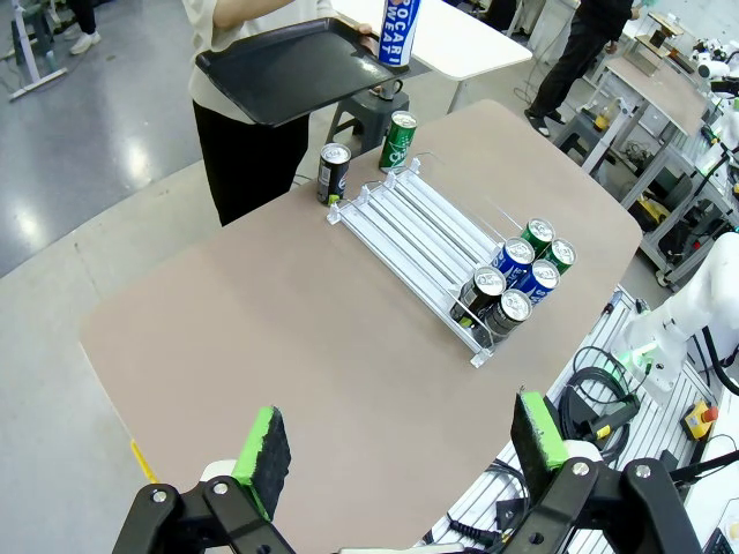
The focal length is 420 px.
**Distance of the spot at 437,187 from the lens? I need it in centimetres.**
about 86.1 centimetres

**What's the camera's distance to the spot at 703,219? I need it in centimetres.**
about 201.6 centimetres

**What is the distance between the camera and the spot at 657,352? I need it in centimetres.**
about 84.4 centimetres

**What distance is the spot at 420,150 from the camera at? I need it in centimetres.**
about 91.2 centimetres

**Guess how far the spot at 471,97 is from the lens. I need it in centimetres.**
about 277.0 centimetres

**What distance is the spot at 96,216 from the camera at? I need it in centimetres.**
about 166.3 centimetres

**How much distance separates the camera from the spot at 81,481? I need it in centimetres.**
about 111.1 centimetres

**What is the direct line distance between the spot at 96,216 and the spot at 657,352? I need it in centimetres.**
about 220.5 centimetres

